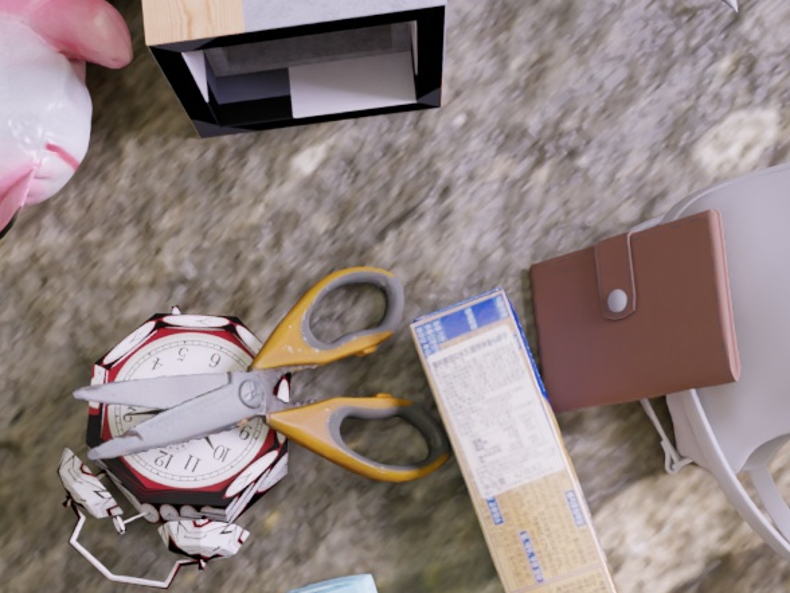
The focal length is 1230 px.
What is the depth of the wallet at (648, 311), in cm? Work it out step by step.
Edges: (535, 326), (730, 297)
Physical size: about 10.3 cm
Apparent size = sqrt((730 - 535)^2 + (326 - 297)^2) = 197 px
Distance from the camera = focal length * physical size / apparent size = 1230 * 10.3 / 197 = 64.3 cm
